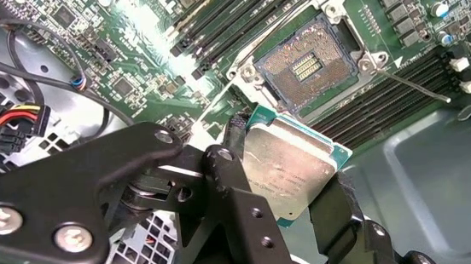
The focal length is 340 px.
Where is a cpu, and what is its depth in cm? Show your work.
Pixel: (288, 169)
Opposite edges: (246, 126), (320, 191)
Span in the image = √((320 − 246)² + (191 − 126)²) = 98 px
Actual span ≈ 4.5 cm
Depth = focal length × actual span / span in the image = 340 × 4.5 / 98 = 15.6 cm
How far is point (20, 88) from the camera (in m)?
0.24
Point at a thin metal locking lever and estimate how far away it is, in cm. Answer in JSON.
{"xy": [412, 84], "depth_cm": 21.4}
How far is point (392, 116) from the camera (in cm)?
26.9
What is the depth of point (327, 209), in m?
0.15
